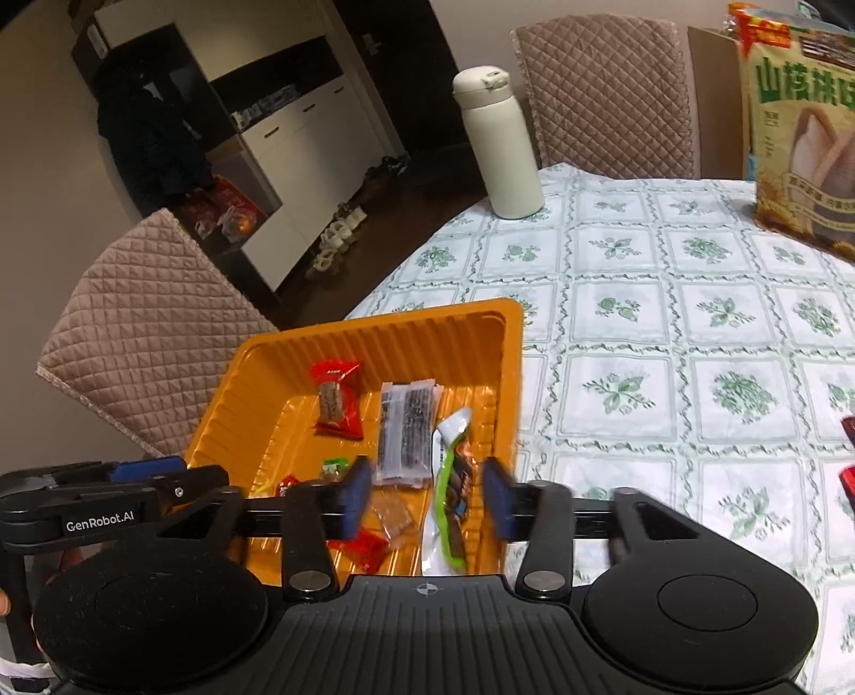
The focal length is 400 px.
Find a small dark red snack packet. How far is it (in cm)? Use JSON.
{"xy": [334, 377], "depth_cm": 32.1}
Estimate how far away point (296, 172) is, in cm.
202.0
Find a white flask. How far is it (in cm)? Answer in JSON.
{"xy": [494, 121], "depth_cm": 36.4}
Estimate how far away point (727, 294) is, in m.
0.276
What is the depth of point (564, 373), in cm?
29.5
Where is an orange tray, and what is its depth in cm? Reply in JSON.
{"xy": [256, 430], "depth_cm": 35.2}
